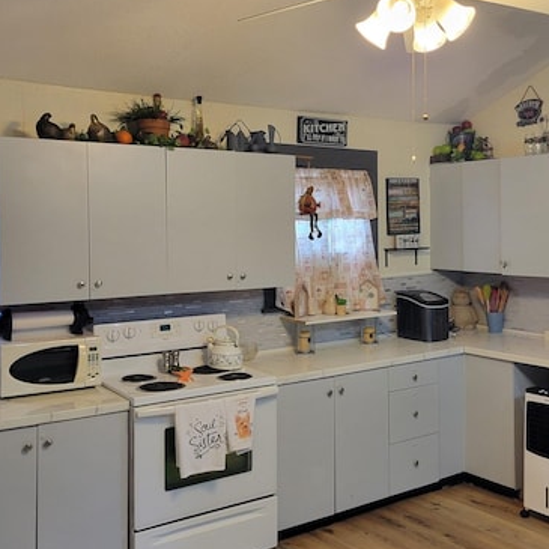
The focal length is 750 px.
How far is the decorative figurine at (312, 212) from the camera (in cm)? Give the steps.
Endpoints: (304, 190), (320, 237)
Physical size ≈ 28.4 cm
Size in the image = √((320 − 304)² + (237 − 190)²) = 50 px
Distance from the camera = focal length × physical size ÷ size in the image = 750 × 28.4 ÷ 50 = 426.0 cm
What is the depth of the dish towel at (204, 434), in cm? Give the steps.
Endpoints: (201, 401), (201, 474)
Physical size ≈ 31.7 cm
Size in the image = 474 − 401 = 73 px
Distance from the camera = focal length × physical size ÷ size in the image = 750 × 31.7 ÷ 73 = 325.7 cm
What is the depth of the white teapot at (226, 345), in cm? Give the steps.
Endpoints: (224, 324), (224, 371)
Physical size ≈ 22.8 cm
Size in the image = 371 − 324 = 47 px
Distance from the camera = focal length × physical size ÷ size in the image = 750 × 22.8 ÷ 47 = 363.8 cm
